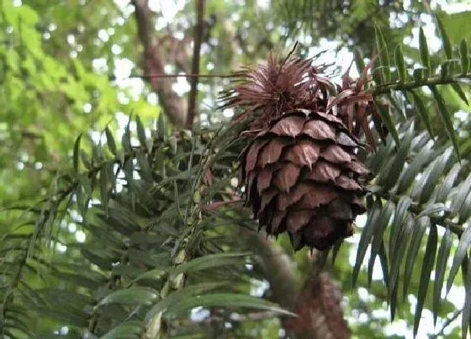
What's the camera's distance to the pine cone at pixel (302, 150) in millimetres? Reply in plain English.
Answer:
The camera is 267 mm from the pine cone at pixel (302, 150).
How far away from the viewer does the spot at pixel (256, 198) sit in millimetres? Reply in plain English.
Answer:
The camera is 276 mm from the spot at pixel (256, 198).
Checking: how far is the twig at pixel (182, 76) from my camera right now in millimetres? Reply in plain English.
Answer:
316 mm or so.
i need the depth for the spot at pixel (309, 95)
(in millimetres) Reply in plain English.
Answer:
The depth is 287 mm.
